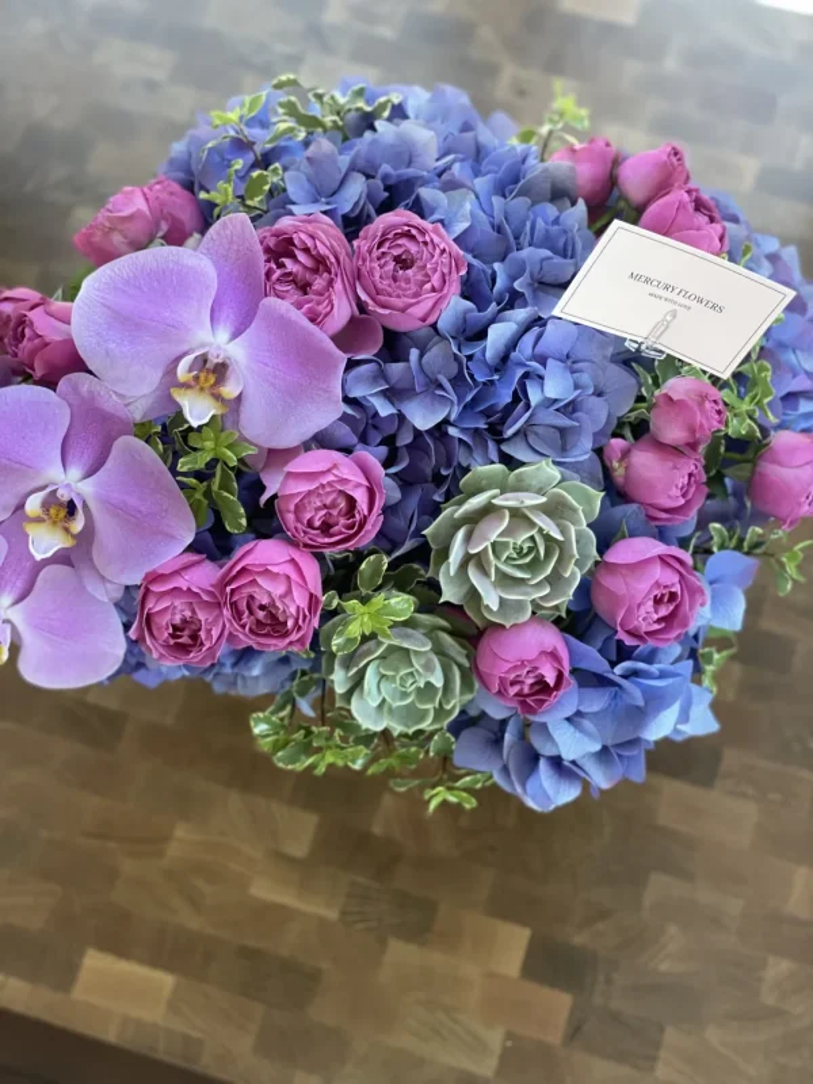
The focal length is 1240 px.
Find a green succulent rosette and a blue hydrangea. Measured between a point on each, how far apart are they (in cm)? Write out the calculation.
Green succulent rosette: pixel (514, 542), depth ≈ 45.4 cm
Blue hydrangea: pixel (586, 725), depth ≈ 49.4 cm
Gap across the image ≈ 8.0 cm
Depth gap = 49.4 - 45.4 = 4.0 cm
Distance = sqrt(gap across the image^2 + depth gap^2) = sqrt(8.0^2 + 4.0^2) = 8.9 cm
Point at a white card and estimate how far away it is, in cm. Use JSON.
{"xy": [672, 300], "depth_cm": 47.6}
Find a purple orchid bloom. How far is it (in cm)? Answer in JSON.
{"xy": [209, 339], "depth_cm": 45.7}
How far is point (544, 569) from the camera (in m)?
0.458
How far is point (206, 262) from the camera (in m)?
0.442
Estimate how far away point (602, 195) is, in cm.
53.3
